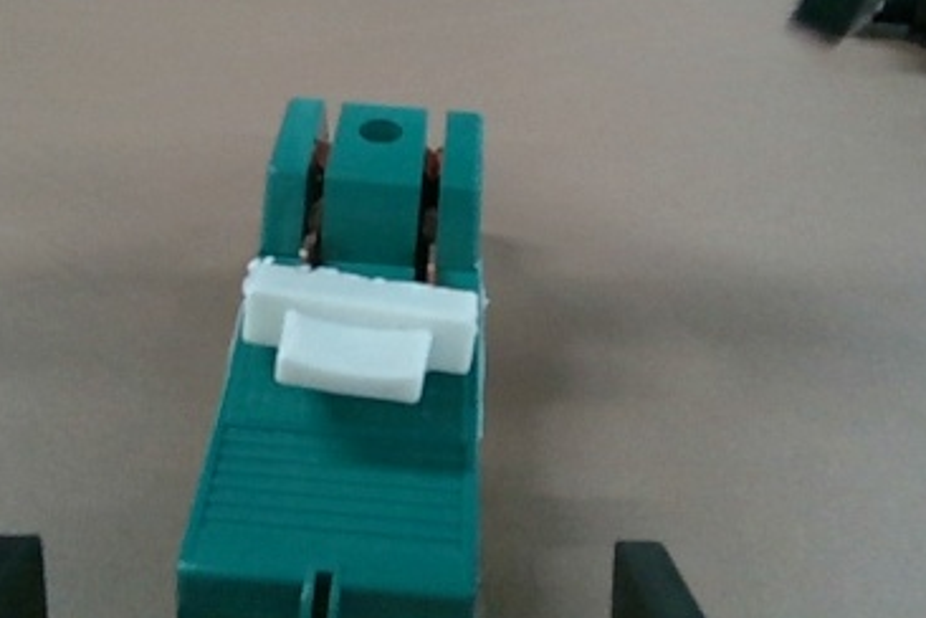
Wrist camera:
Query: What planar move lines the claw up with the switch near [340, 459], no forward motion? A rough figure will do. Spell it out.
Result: right three millimetres and up twenty-seven millimetres
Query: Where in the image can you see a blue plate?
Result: not found
